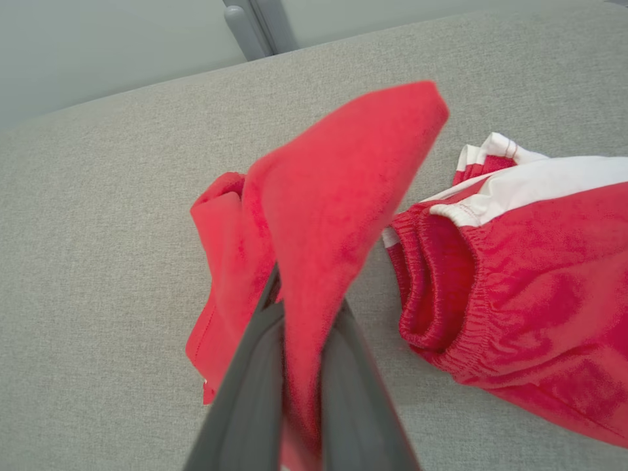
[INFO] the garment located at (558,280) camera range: 15.5 cm
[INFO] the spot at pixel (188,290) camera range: 26.4 cm
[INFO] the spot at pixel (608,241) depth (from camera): 15.4 cm
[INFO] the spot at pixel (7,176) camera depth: 36.3 cm
